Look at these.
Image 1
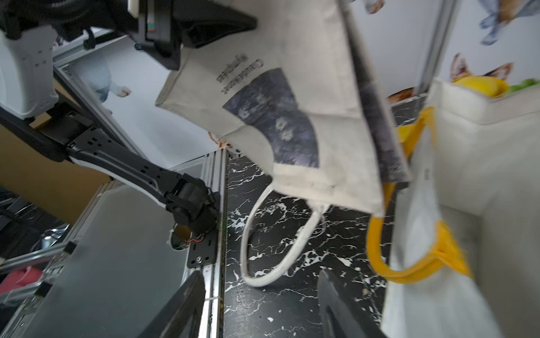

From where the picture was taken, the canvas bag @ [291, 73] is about 21.9 cm away.
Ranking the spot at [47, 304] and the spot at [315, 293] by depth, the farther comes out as the spot at [47, 304].
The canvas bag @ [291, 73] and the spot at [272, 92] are 5.0 cm apart.
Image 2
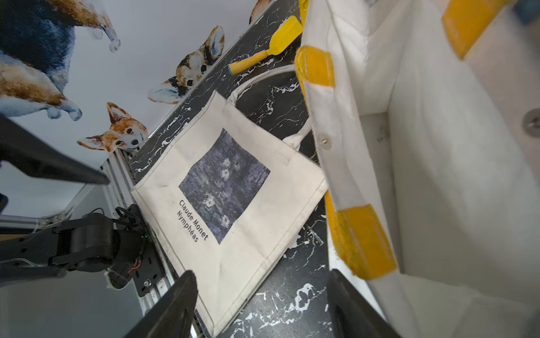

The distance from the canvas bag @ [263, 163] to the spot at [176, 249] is 24.6 cm.
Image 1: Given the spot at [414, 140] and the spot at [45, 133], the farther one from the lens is the spot at [45, 133].
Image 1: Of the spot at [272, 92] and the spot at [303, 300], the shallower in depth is the spot at [272, 92].
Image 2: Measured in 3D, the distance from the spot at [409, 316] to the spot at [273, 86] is 43.2 cm.
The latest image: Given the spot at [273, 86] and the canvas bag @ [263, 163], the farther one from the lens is the spot at [273, 86].
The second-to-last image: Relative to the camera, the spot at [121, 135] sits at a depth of 64.9 cm.
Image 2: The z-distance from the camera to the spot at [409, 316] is 10.4 cm.
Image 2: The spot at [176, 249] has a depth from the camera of 39.0 cm.
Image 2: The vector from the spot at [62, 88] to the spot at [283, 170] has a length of 53.0 cm.
